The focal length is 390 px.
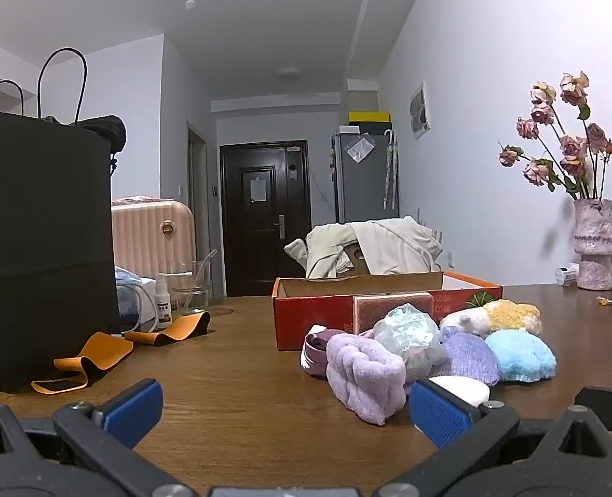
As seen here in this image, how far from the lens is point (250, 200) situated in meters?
5.17

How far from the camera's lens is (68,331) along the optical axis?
17.11 inches

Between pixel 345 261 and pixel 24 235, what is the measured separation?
1227mm

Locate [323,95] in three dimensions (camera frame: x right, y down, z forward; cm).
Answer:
(23.7, -200.9, 480.9)

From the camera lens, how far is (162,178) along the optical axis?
3016mm

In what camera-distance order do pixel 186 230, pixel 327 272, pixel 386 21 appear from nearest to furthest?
pixel 186 230, pixel 327 272, pixel 386 21

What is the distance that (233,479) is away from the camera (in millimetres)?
212

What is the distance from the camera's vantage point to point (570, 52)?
0.90 metres

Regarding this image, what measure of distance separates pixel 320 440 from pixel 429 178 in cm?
252.7

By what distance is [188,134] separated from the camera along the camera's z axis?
152.91 inches

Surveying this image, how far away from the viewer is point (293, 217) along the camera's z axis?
16.963 feet

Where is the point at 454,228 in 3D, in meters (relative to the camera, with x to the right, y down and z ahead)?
(0.870, -0.132, 2.159)

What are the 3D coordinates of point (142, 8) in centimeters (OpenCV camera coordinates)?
(-123.2, -192.3, 240.9)

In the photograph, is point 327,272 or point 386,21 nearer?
point 327,272

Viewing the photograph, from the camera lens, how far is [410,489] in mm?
57

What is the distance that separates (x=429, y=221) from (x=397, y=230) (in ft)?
4.08

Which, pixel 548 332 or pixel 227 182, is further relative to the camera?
pixel 227 182

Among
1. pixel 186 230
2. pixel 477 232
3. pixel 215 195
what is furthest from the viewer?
pixel 215 195

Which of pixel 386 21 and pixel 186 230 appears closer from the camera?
pixel 186 230

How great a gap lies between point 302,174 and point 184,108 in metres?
2.00

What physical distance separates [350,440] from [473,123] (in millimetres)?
1879

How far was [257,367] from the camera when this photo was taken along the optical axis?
438mm

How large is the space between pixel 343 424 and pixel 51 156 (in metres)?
0.46
